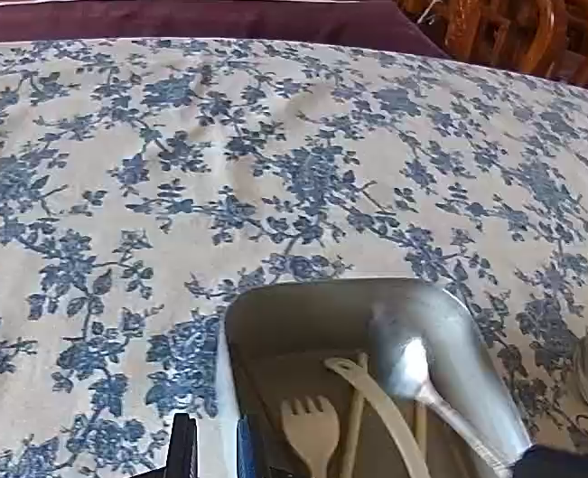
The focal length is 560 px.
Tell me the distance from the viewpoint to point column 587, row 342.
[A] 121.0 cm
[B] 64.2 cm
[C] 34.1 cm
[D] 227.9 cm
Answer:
[C] 34.1 cm
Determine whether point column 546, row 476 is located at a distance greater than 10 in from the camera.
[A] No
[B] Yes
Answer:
[A] No
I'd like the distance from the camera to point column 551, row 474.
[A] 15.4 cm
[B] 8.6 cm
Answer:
[A] 15.4 cm
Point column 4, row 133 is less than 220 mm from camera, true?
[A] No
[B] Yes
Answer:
[A] No
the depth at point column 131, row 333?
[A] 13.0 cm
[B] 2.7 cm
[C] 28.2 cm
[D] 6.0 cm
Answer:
[C] 28.2 cm
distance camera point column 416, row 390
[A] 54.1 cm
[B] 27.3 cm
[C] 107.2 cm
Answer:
[B] 27.3 cm
